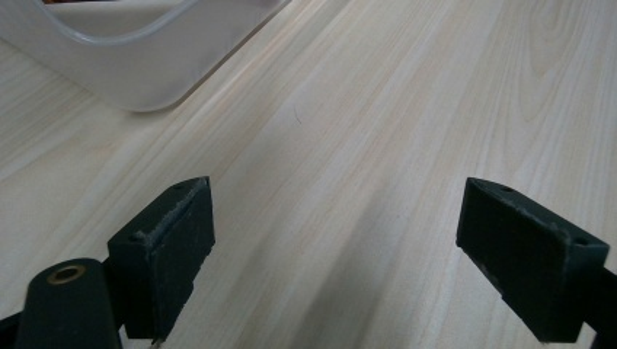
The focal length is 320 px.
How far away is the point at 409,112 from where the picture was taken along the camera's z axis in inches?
6.82

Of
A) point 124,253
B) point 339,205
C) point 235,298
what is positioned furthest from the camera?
point 339,205

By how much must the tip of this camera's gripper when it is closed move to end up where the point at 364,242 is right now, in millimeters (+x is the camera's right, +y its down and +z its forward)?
(15, 22, 25)

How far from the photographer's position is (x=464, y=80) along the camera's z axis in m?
0.189

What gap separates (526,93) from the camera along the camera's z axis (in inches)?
7.45

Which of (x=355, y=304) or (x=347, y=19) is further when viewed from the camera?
(x=347, y=19)

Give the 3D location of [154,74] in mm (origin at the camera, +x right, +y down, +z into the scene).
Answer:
(-62, -40, 127)

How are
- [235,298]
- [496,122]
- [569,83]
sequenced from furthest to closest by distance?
1. [569,83]
2. [496,122]
3. [235,298]

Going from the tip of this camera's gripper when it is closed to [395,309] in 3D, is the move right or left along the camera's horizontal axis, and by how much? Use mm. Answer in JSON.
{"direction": "right", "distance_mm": 25}

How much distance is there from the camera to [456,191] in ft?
0.505

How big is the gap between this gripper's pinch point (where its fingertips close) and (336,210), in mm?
31

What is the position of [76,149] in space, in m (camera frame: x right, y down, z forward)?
(-0.106, -0.012, 0.143)

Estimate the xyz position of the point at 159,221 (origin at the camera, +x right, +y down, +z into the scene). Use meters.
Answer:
(-0.033, 0.010, 0.069)

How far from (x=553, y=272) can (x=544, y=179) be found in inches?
4.79

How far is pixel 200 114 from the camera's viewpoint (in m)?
0.158

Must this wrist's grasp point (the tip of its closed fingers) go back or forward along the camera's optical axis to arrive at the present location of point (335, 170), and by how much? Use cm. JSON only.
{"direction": "forward", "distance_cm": 3.9}

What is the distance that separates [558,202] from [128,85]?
0.675 feet

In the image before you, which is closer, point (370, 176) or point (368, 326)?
point (368, 326)

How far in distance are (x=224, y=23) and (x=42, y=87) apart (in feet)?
0.318

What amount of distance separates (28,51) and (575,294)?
0.767 ft

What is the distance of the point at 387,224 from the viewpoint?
0.143 metres

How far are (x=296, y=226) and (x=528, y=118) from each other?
14.9 cm

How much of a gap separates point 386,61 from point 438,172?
0.076 metres

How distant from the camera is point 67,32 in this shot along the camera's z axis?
0.332 ft

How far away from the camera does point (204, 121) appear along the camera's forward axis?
157mm

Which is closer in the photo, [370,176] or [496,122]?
[370,176]

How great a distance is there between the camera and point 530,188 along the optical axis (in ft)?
0.521
